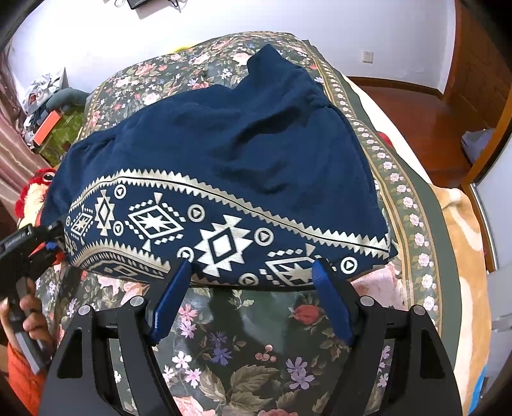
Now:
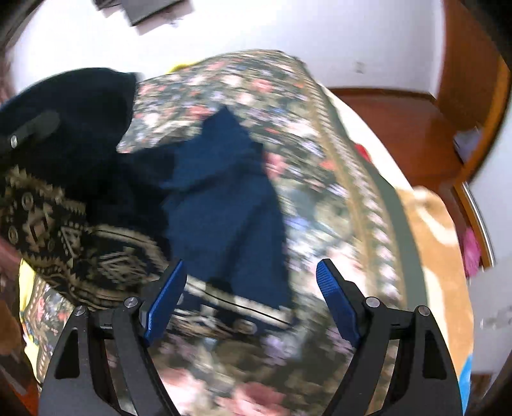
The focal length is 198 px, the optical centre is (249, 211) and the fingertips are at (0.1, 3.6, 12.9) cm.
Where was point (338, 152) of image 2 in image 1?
[362, 135]
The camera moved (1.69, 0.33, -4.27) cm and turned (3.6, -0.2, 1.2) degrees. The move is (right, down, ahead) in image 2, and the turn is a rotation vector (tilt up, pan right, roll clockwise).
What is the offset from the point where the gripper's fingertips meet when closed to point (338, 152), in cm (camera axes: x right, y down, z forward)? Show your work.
Same point in image 1: (362, 135)
Lens distortion: too large to triangulate
Depth ≈ 26.6 cm
Right of the camera ≈ 13.4 cm
Down from the camera ≈ -8.9 cm
Offset = (right, down, depth) − fingertips = (13.4, -8.9, 26.6) − (0.1, 3.6, 12.9) = (13.3, -12.5, 13.7) cm
Between the fingers? no
